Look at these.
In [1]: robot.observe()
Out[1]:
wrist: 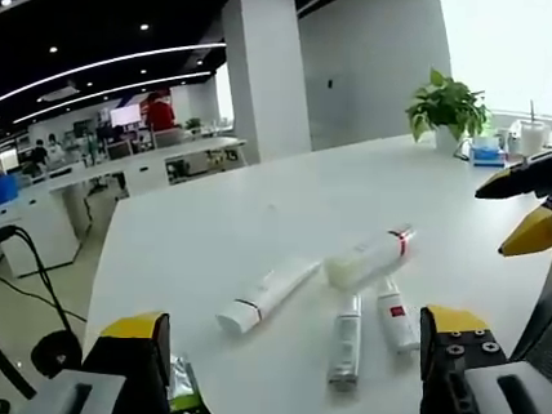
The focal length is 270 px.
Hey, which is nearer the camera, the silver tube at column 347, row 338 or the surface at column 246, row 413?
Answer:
the surface at column 246, row 413
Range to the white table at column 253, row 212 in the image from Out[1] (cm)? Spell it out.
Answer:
sixty-six centimetres
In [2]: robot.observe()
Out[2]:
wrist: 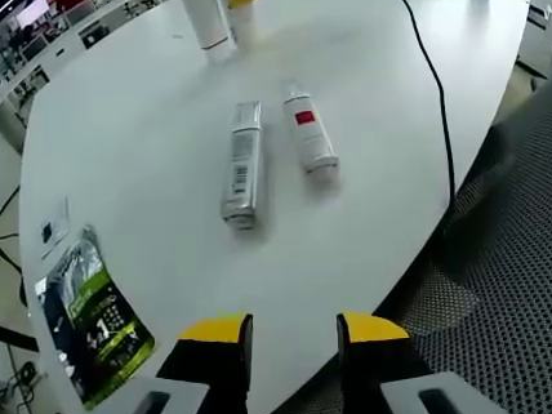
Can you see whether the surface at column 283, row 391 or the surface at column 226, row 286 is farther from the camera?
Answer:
the surface at column 226, row 286
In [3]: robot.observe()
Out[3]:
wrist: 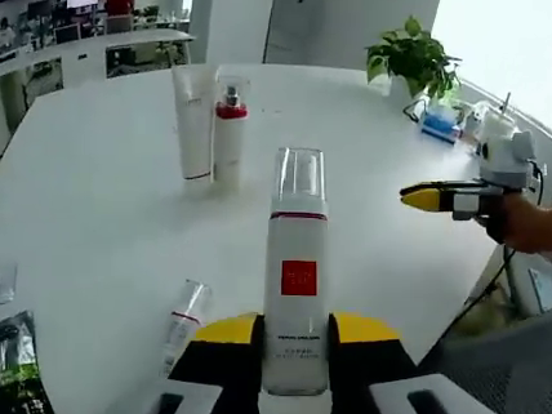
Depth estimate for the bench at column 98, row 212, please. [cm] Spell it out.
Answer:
thirty-three centimetres
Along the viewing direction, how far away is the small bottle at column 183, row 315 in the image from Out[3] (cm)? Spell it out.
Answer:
twenty-two centimetres
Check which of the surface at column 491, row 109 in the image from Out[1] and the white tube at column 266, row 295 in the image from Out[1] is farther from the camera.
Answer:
the surface at column 491, row 109 in the image from Out[1]
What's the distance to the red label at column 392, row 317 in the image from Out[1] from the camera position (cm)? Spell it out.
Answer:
twenty-five centimetres
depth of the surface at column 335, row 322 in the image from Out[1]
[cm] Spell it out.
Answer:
twenty-seven centimetres
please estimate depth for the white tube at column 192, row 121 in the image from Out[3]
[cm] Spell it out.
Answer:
thirty-one centimetres
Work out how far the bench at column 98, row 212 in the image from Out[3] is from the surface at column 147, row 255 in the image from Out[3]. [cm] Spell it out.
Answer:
twelve centimetres
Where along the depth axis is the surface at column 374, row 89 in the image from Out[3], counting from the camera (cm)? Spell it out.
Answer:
one hundred thirteen centimetres
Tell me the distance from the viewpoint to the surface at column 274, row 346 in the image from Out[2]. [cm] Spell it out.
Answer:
fifteen centimetres
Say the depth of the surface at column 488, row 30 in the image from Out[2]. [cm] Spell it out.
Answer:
thirty-two centimetres
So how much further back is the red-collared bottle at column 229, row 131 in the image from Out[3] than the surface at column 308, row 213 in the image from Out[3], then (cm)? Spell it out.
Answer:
twenty-two centimetres
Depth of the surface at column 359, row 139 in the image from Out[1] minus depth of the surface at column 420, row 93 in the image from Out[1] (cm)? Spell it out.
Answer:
two hundred fifteen centimetres
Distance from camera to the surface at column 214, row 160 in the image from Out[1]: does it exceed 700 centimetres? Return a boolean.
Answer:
false
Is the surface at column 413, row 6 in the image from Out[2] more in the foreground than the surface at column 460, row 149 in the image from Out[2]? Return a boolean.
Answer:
false
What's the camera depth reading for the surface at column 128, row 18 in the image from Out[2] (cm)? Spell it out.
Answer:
three hundred seven centimetres
